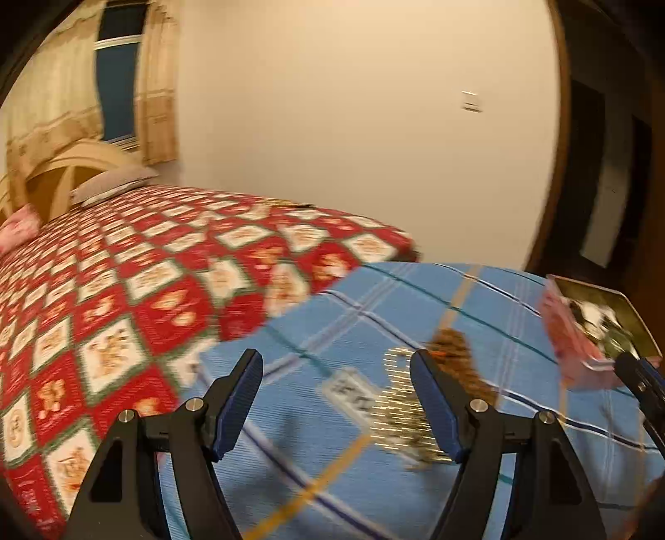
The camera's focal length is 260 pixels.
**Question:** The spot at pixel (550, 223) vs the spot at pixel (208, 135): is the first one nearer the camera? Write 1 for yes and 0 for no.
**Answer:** 1

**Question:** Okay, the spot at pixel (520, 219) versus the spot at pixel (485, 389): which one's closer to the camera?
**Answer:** The spot at pixel (485, 389).

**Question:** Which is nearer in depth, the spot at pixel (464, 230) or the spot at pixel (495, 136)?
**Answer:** The spot at pixel (495, 136).

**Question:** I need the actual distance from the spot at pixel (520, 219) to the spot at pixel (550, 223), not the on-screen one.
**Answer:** 17.6 centimeters.

